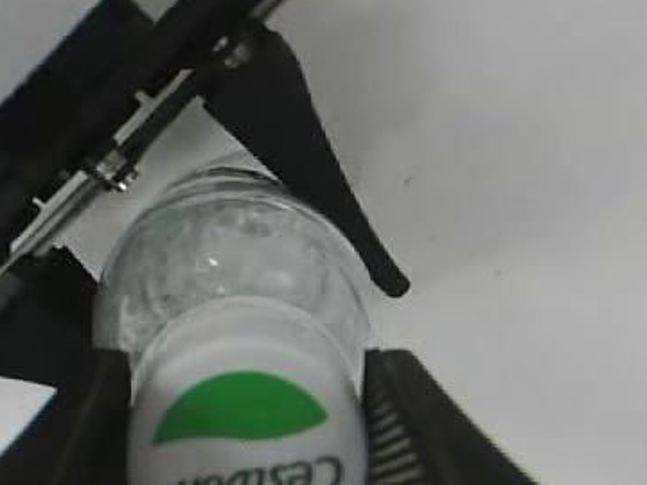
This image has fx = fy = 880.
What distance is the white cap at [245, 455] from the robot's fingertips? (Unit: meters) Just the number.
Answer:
0.016
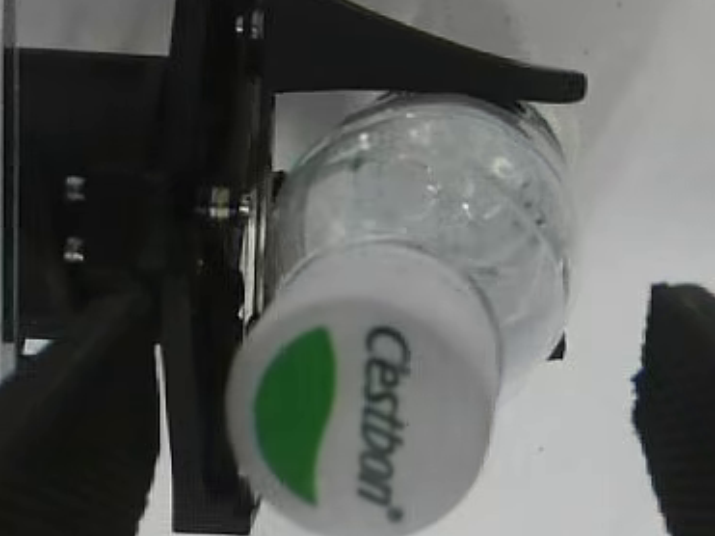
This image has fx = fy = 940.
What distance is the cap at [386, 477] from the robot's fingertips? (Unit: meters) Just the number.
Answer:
0.018
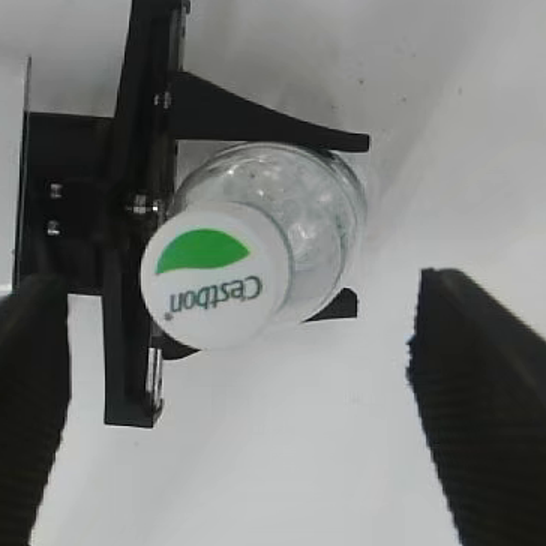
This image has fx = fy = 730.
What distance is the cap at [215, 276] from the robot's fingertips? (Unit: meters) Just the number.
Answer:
0.033
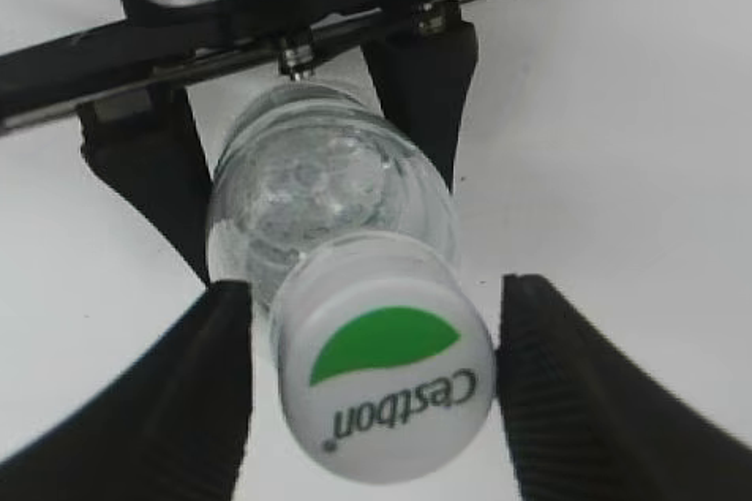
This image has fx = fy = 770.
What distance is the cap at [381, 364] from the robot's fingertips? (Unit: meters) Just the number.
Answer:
0.017
